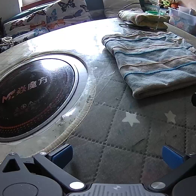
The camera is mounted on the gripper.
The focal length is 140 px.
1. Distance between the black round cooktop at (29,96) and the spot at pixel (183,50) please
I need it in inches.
13.6 inches.
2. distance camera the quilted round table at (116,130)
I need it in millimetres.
175 millimetres.
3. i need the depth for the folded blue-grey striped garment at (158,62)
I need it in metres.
0.240 metres.
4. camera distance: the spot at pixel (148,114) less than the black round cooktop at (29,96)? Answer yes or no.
Yes.
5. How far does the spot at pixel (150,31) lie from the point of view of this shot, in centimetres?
42.6 centimetres.
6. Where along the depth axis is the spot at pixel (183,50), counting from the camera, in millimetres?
264 millimetres.
